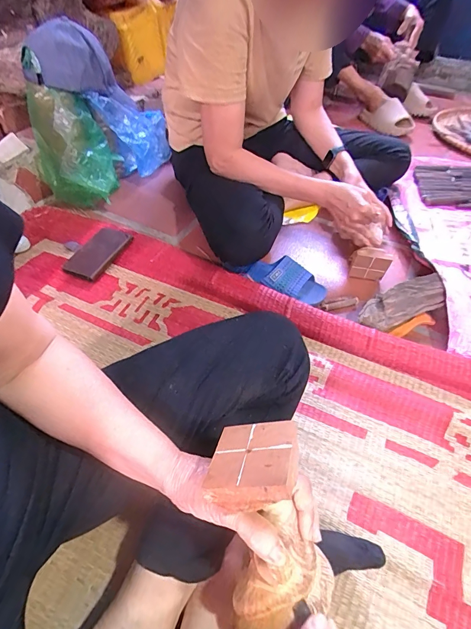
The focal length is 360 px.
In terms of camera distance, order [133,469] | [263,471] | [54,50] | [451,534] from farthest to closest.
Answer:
1. [54,50]
2. [451,534]
3. [133,469]
4. [263,471]

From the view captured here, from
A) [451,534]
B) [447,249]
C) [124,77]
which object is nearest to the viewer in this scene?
[451,534]

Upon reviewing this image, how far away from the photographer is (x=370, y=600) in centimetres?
41.0

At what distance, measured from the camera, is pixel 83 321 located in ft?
2.155

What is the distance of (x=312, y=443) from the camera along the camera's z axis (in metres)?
0.532

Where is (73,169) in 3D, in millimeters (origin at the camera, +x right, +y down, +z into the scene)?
(-349, -313, 771)

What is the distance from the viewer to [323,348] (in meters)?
0.641

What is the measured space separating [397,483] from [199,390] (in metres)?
0.324

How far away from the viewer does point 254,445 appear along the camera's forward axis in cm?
30.5

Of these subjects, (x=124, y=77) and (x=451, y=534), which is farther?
(x=124, y=77)

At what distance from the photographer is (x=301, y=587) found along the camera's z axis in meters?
0.309

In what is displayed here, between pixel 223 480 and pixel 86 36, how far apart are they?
85.3cm

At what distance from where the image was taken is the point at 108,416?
343 mm

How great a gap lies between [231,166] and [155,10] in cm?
65.9

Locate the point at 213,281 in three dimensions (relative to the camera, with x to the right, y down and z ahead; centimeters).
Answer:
(-4.3, -6.4, 69.7)

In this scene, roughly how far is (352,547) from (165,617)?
20.3 centimetres

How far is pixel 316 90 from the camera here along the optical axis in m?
0.827

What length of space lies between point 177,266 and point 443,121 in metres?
1.202

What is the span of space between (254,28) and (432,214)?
61.4 centimetres

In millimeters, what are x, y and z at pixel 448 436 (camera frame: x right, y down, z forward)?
(317, 181, 532)

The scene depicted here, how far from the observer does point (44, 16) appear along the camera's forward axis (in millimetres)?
766

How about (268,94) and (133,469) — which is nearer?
(133,469)
